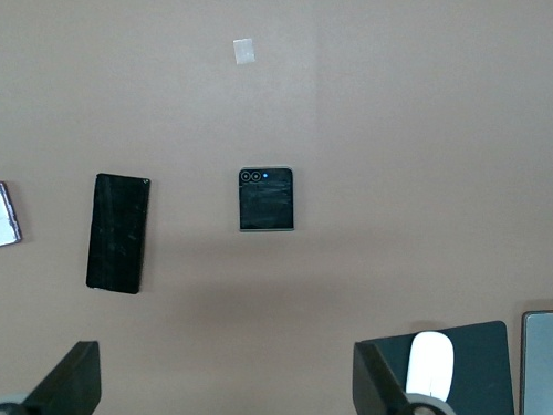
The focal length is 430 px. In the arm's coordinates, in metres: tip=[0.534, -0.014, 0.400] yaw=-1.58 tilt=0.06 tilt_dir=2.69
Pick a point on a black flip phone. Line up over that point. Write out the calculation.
Black flip phone: at (264, 186)
Going straight down, the gripper lands at: (255, 193)
Error right in the picture ≈ 0.013 m
Error up in the picture ≈ 0.009 m
Picture right, in the arm's axes = (cos(yaw), sin(yaw)) = (cos(-1.58), sin(-1.58)) = (-0.009, -1.000)
Picture up, in the arm's axes = (-sin(yaw), cos(yaw)) = (1.000, -0.009)
Move = error right · picture right + error up · picture up = 0.013 · (-0.009, -1.000) + 0.009 · (1.000, -0.009) = (0.009, -0.013) m
New position = tip + move = (0.534, -0.014) + (0.009, -0.013) = (0.543, -0.027) m
Length of the move = √(0.009² + (-0.013)²) = 0.016 m
Lined up already (within 0.02 m)? 0.016 < 0.02, so yes
